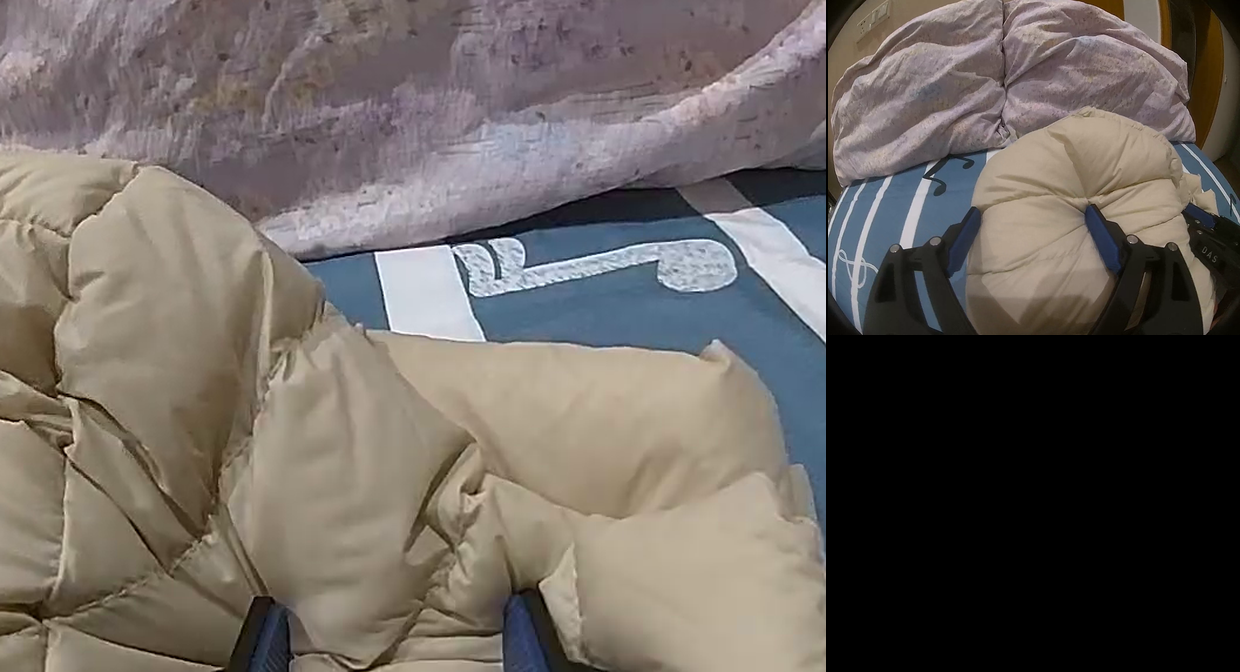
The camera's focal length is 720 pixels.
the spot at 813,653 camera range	0.08 meters
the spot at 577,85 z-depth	0.26 meters
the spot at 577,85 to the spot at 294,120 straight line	0.11 meters
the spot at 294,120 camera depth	0.27 meters
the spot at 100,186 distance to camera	0.12 meters
